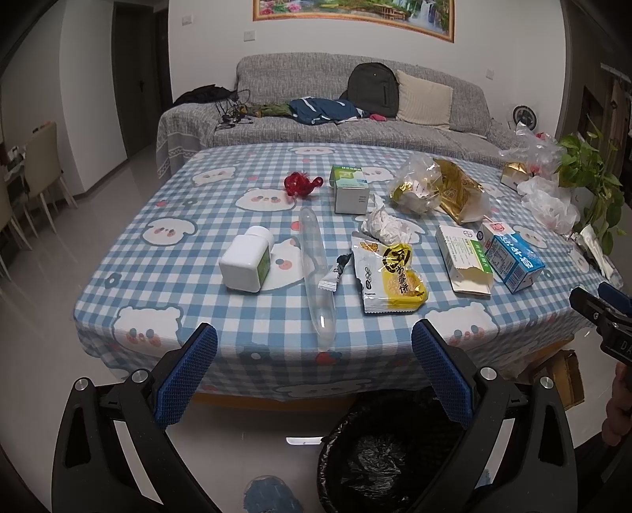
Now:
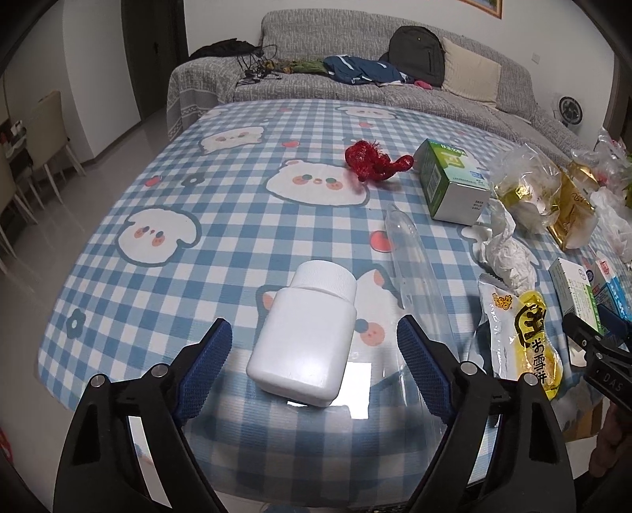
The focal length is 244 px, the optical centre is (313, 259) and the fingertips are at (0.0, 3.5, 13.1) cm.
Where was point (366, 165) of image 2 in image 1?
[297, 187]
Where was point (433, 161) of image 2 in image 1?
[333, 177]
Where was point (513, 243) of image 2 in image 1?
[387, 216]
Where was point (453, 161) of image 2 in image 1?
[346, 175]
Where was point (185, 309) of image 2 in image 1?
[189, 262]
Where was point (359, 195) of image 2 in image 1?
[289, 204]
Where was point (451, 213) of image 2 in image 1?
[346, 207]
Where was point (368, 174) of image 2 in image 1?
[296, 192]
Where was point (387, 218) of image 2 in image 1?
[301, 214]
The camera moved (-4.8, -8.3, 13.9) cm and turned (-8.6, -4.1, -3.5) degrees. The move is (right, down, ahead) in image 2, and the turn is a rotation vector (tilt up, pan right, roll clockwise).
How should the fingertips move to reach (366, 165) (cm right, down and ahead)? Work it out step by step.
Match in image 1: (297, 187)
Lens distortion: too large to triangulate
Depth ≈ 22.2 cm
Right of the camera ≈ 5.2 cm
Down from the camera ≈ -9.2 cm
Offset = (right, down, depth) - fingertips = (5.2, -9.2, 22.2) - (0.0, 3.5, 13.1) = (5.2, -12.7, 9.1) cm
Is that point where the fingertips would close? no
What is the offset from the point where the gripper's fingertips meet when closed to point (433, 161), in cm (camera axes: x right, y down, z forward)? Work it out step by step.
Match in image 1: (333, 177)
Lens distortion: too large to triangulate
Depth ≈ 19.6 cm
Right of the camera ≈ 11.3 cm
Down from the camera ≈ -9.2 cm
Offset = (right, down, depth) - fingertips = (11.3, -9.2, 19.6) - (0.0, 3.5, 13.1) = (11.3, -12.7, 6.5) cm
Is that point where the fingertips would close? no
